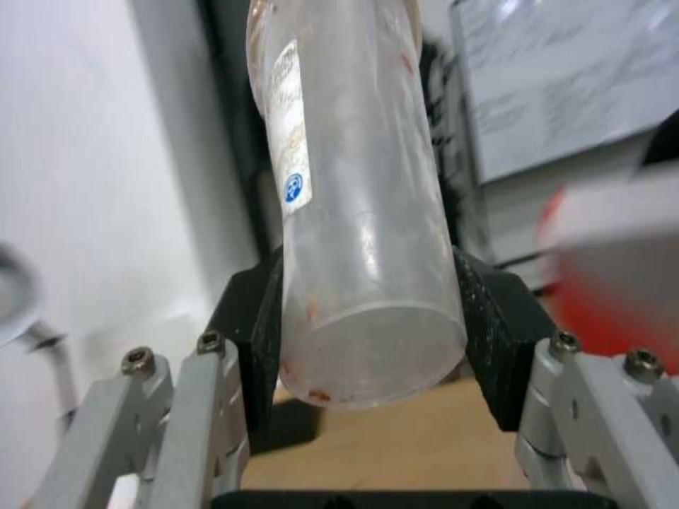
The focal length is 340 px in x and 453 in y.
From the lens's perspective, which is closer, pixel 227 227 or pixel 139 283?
pixel 139 283

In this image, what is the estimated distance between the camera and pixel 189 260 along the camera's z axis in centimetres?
77.9

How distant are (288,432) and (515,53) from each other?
2.09m

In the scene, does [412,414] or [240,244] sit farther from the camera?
[240,244]

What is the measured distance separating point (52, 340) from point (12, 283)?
0.994 ft

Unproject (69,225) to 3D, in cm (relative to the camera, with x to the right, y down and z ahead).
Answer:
(-60.6, -4.9, 74.8)

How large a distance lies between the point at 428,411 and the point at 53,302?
0.88 meters

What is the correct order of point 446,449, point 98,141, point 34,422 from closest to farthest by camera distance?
point 446,449, point 98,141, point 34,422

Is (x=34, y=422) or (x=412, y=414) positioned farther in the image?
(x=34, y=422)

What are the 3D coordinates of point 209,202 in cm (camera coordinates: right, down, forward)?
(-33.7, -9.9, 86.4)

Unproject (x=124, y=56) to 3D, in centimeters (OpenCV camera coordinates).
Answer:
(-45.3, -31.1, 70.1)

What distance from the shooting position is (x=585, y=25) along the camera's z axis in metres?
1.93

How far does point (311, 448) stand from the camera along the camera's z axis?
649 mm

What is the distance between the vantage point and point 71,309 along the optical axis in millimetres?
792

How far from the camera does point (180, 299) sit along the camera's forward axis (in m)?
0.74

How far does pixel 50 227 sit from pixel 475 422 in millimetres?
945

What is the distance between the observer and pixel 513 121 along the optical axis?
2079 mm

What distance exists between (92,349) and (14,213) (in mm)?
287

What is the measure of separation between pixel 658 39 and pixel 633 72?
0.634ft

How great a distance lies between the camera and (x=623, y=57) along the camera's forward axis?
1.94 metres

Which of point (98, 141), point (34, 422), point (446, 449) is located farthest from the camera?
point (34, 422)

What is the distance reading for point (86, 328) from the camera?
31.35 inches

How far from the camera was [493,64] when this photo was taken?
2050 millimetres
